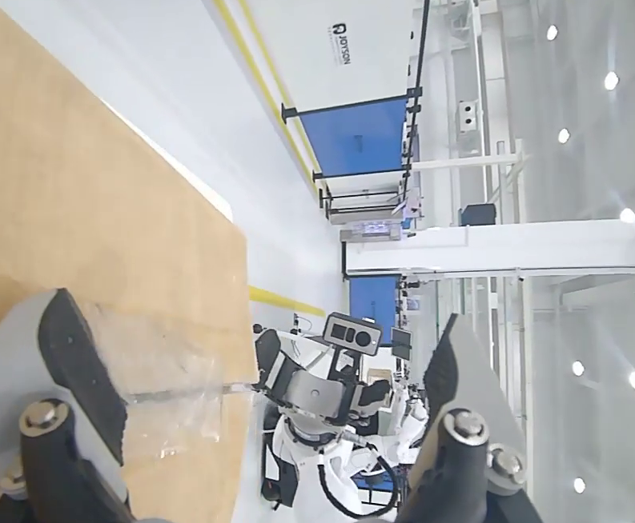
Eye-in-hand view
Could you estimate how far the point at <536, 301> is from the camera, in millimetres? 7380 millimetres.
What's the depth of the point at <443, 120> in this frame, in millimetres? 7026 millimetres.
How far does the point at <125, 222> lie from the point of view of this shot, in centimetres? 16.1 centimetres.
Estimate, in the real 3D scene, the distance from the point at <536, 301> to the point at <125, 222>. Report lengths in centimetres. 830.2 centimetres.
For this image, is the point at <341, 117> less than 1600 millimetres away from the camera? No.
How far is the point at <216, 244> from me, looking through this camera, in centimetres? 26.0 centimetres.
